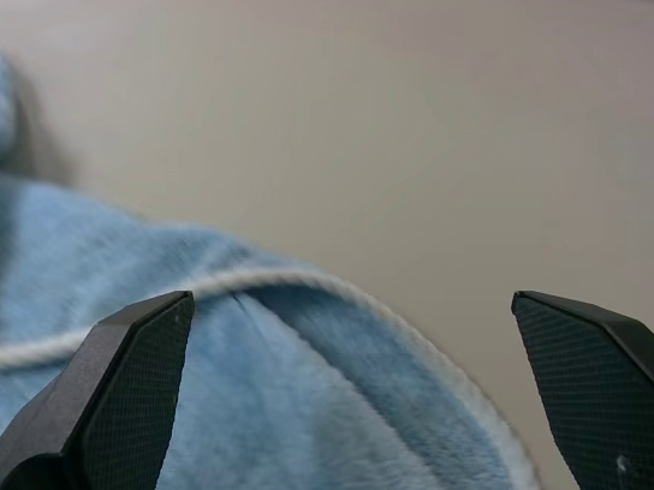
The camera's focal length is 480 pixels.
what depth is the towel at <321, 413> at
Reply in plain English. In this image, the depth of the towel at <321, 413> is roughly 138 millimetres.
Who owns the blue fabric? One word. Unknown
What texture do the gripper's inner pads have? They have a fine, grid-like ridged texture.
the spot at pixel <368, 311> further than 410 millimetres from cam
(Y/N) N.
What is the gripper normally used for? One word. Grasping
